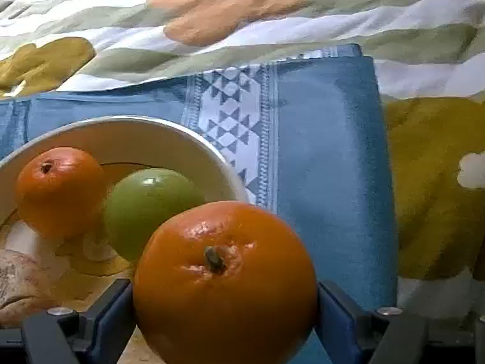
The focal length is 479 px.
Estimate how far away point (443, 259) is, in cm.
45.8
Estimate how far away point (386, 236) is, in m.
0.245
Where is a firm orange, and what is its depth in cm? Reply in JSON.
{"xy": [224, 292], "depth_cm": 11.2}
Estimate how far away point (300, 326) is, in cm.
11.7
